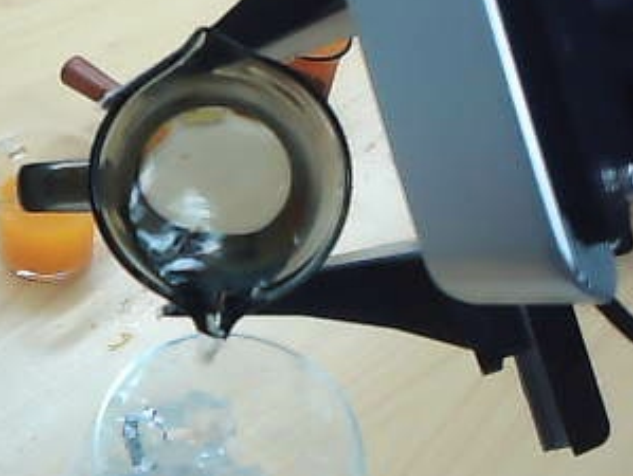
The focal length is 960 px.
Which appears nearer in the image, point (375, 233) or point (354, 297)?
point (354, 297)

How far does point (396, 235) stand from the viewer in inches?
22.26

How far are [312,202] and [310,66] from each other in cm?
35.0

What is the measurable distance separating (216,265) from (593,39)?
0.358 ft

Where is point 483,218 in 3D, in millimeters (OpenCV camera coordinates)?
(25, -3, 146)

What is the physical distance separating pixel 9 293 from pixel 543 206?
39.1cm

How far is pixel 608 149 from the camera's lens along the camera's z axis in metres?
0.148

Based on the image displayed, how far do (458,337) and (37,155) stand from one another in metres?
0.390

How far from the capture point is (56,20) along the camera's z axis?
2.095ft

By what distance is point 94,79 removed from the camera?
54.0 centimetres

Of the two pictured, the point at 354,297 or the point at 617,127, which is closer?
the point at 617,127

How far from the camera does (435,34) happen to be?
140mm

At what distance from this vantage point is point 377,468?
0.460 m

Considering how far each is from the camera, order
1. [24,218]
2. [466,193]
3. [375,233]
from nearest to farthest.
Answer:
1. [466,193]
2. [24,218]
3. [375,233]

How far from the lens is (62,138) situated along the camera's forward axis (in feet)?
1.851

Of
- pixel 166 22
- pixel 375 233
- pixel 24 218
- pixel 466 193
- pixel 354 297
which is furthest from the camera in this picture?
pixel 166 22

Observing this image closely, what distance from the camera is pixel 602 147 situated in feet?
0.483

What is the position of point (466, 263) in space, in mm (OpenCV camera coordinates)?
(23, 4, 151)

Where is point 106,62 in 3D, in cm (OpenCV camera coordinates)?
(-13.7, -11.5, 61.8)

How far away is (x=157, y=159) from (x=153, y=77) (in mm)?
20

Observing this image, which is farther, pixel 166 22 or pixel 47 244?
pixel 166 22

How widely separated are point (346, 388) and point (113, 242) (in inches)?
11.22

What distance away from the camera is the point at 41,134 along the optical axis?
562mm
